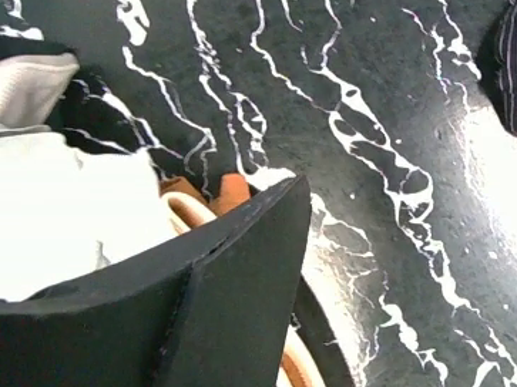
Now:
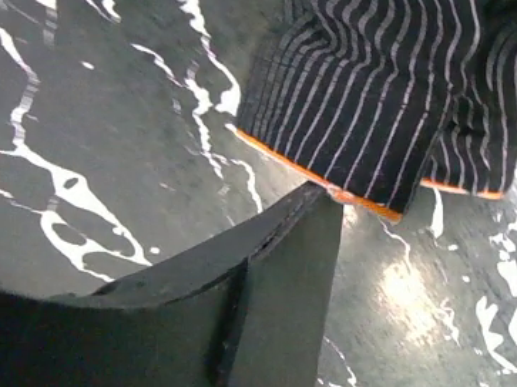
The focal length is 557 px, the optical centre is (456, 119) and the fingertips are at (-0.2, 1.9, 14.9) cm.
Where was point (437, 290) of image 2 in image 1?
out of view
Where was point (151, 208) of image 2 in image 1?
[400, 112]
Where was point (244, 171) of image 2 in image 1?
[460, 90]
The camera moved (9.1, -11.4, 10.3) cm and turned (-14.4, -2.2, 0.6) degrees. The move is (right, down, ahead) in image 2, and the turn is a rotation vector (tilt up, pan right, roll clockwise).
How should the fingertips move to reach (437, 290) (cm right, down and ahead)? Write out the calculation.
Match in image 1: out of view, so can't triangulate
Depth by eye: about 21.4 cm
Right of the camera = (x - centre x) * depth / focal length = (437 - 456) * 21.4 / 557 = -0.7 cm
Down from the camera = (y - centre y) * depth / focal length = (290 - 119) * 21.4 / 557 = 6.6 cm
Offset = (right, down, depth) - fingertips = (-0.7, 6.6, 21.4) - (-0.2, 1.9, 14.9) = (-0.5, 4.7, 6.5) cm
Between the fingers? no
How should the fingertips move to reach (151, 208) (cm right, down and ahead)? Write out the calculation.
Match in image 1: (400, 112)
Lens distortion: small
Corrected for the turn = (400, 112) rotated by (14.4, 2.2, -0.6) degrees = (419, -31)
Disparity in x = 419 - 151 = 268 px
Pixels from centre = 419 - 456 = -37 px
Depth = (focal length * move right - pixels from centre * move ahead) / disparity = (557 * 9.1 - (-37) * 10.3) / 268 = (5068.7 - (-381.1)) / 268 = 5449.8 / 268 = 20.3 cm
Right of the camera = (x - centre x) * depth / focal length = (151 - 456) * 20.3 / 557 = -11.1 cm
Down from the camera = (y - centre y) * depth / focal length = (208 - 119) * 20.3 / 557 = 3.2 cm
Offset = (right, down, depth) - fingertips = (-11.1, 3.2, 20.3) - (-0.2, 1.9, 14.9) = (-10.9, 1.3, 5.4) cm
Between the fingers? no
